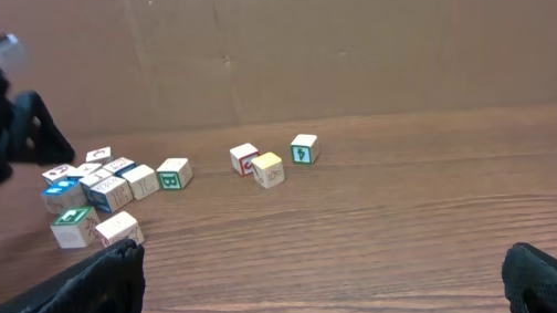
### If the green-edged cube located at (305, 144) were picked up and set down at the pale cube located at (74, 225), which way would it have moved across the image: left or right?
left

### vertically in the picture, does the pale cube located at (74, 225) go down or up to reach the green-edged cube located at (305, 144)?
up

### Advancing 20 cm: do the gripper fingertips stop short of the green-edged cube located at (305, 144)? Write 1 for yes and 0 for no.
1

